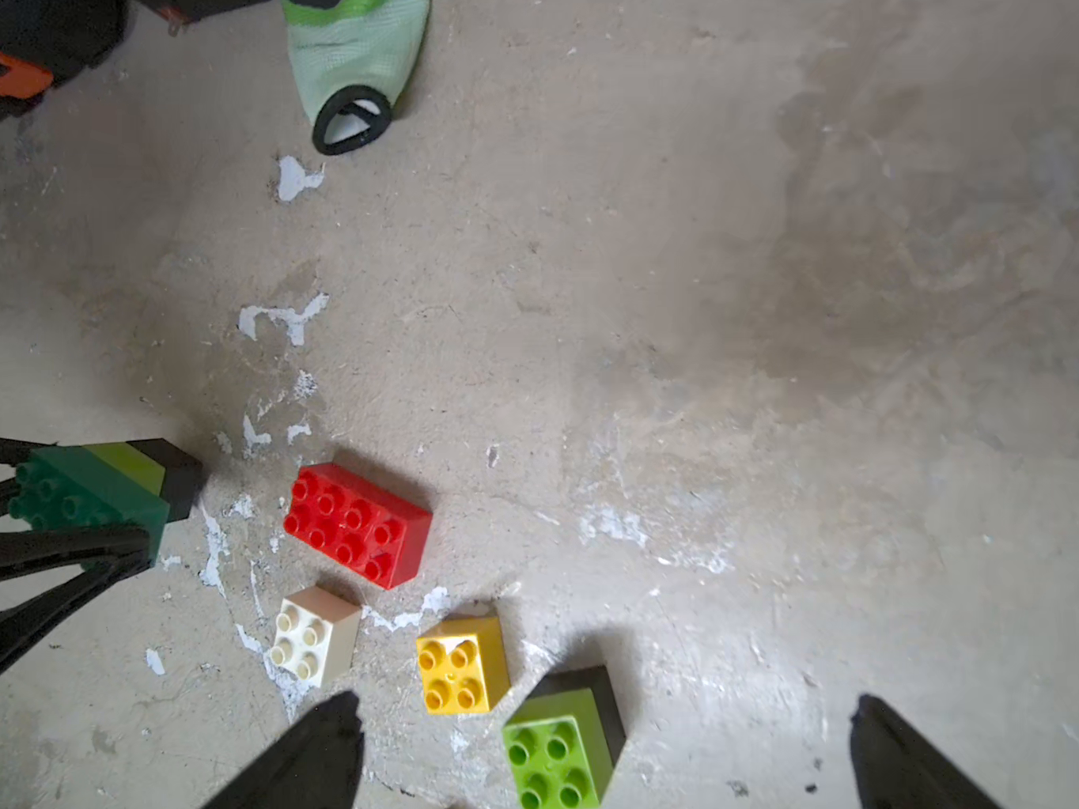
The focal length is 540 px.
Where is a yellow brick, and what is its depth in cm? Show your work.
Position in the image: (463, 669)
Endpoints: (421, 673), (505, 661)
Size in pixels = √((505 − 421)² + (673 − 661)²) = 85 px
Actual size ≈ 3.6 cm
Distance from the camera = focal length × actual size ÷ size in pixels = 540 × 3.6 ÷ 85 = 22.9 cm
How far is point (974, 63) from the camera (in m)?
0.180
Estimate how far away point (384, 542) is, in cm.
23.3
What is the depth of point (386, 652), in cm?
26.4
